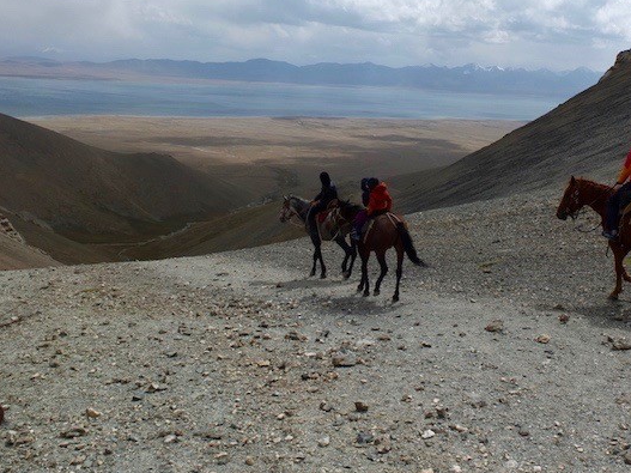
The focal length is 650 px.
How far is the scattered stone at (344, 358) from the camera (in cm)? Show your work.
Endpoints: (330, 360), (357, 359)
Actual size: about 35.8 cm
Size in pixels = sqrt((357 - 330)^2 + (360 - 359)^2) = 27 px
Depth = focal length * actual size / size in pixels = 650 * 35.8 / 27 = 861.9 cm
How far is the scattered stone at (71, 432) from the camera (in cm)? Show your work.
Endpoints: (59, 435), (86, 430)
Actual size: about 29.0 cm
Size in pixels = sqrt((86 - 59)^2 + (435 - 430)^2) = 27 px
Depth = focal length * actual size / size in pixels = 650 * 29.0 / 27 = 698.1 cm
